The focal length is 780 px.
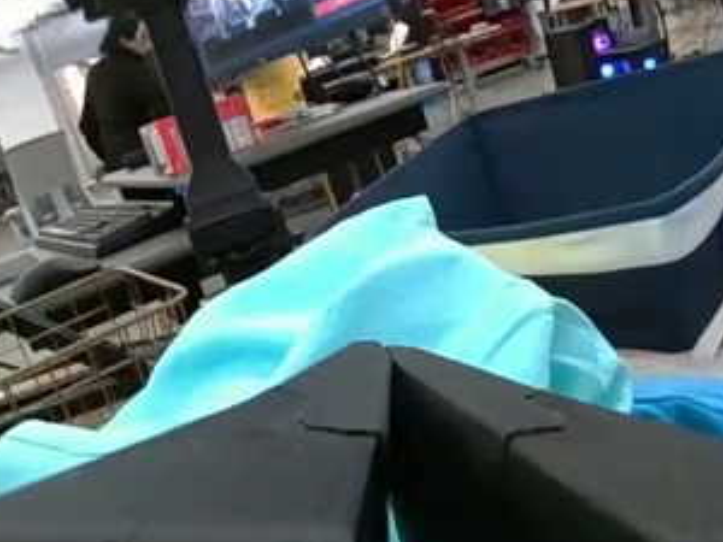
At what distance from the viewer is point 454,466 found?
0.243ft

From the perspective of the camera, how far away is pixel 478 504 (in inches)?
2.74

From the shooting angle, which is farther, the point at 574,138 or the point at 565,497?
the point at 574,138

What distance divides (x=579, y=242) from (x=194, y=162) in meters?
0.41

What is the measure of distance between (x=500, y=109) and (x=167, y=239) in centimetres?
58.2

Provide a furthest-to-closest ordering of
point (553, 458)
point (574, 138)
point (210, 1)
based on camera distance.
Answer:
point (210, 1) > point (574, 138) > point (553, 458)

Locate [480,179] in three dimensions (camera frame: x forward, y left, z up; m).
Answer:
(0.761, -0.113, 0.088)

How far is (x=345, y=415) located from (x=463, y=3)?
5094 millimetres

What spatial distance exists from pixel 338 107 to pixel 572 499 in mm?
1414

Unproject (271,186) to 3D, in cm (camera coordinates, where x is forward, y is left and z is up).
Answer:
(122.8, 14.4, 13.3)

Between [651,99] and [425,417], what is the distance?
63.9 cm

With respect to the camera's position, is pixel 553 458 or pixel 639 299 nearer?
pixel 553 458

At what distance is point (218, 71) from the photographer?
1442mm

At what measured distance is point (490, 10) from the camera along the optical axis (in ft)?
16.00

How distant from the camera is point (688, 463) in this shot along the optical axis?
6.0 cm

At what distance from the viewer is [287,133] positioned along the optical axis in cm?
127.9

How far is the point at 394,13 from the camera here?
104.7 centimetres

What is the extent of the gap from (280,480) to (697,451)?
0.109ft

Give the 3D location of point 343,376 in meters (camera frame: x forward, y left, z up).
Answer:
(0.086, 0.002, -0.011)

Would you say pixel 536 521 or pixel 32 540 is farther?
pixel 536 521

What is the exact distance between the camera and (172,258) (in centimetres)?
108.4

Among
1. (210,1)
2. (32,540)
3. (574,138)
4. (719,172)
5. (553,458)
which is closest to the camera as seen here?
(32,540)

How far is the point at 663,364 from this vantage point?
0.45 metres
